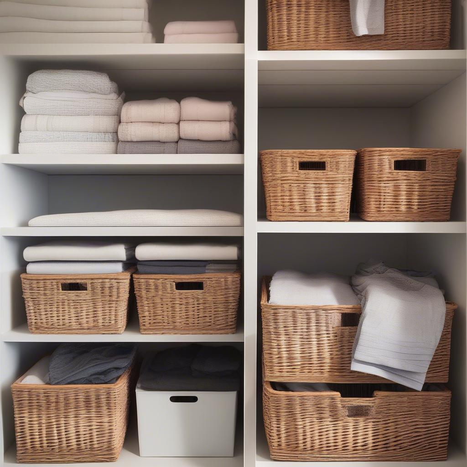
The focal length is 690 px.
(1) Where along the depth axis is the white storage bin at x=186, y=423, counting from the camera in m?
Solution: 2.09 m
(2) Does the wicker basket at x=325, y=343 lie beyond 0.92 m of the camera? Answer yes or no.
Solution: yes
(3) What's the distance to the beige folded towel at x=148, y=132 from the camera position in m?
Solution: 2.09 m
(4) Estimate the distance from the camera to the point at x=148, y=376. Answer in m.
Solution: 2.13 m
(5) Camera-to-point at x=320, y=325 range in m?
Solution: 1.94 m
